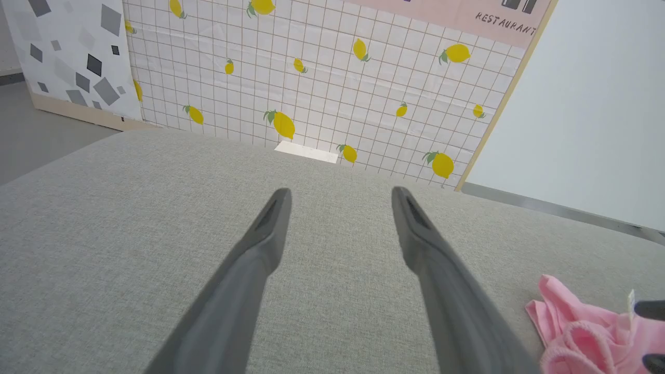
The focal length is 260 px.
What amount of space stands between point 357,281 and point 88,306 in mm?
197

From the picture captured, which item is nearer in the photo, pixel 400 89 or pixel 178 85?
pixel 400 89

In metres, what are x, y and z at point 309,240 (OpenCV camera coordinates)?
(-0.021, 0.061, 0.253)

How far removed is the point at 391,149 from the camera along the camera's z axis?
2.782 ft

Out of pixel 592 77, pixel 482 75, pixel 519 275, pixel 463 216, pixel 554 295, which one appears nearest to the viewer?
pixel 554 295

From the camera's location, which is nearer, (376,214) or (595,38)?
(376,214)

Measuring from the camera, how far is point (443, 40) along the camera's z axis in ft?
2.226

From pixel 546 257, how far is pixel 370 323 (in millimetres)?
260

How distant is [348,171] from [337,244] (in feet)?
0.542

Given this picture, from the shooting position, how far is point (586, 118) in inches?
33.93

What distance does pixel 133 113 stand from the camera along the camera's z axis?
91.2cm

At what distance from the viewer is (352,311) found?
0.199 metres

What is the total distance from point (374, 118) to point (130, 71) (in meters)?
0.817

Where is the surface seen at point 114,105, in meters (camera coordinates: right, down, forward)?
(-0.782, -0.264, 0.905)

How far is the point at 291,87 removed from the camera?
0.797 metres

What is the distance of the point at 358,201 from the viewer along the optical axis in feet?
1.071

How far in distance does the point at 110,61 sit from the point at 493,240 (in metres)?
1.155

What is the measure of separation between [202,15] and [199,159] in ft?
2.017

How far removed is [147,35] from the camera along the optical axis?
2.529ft

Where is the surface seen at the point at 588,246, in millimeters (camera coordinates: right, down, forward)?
(374, 99, 355)

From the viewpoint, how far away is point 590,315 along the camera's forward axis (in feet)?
0.720

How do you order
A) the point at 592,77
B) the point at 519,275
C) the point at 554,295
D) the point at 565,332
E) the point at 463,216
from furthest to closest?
the point at 592,77 > the point at 463,216 > the point at 519,275 > the point at 554,295 > the point at 565,332

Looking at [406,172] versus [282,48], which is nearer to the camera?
[282,48]
